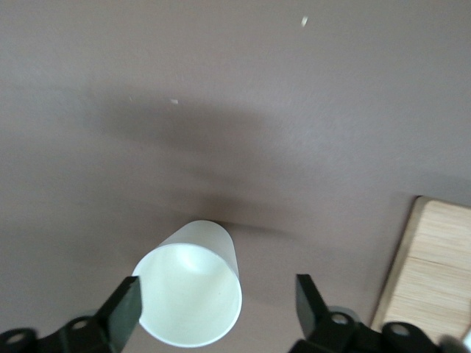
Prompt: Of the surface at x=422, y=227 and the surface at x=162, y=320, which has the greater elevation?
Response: It's the surface at x=162, y=320.

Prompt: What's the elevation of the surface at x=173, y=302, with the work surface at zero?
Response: Its height is 4.6 centimeters.

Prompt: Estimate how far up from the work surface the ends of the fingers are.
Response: The drop is 10.0 centimeters.

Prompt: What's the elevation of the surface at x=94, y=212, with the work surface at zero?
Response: It's 0.0 centimeters up.

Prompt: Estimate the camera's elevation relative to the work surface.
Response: The camera is at 25.1 centimeters.

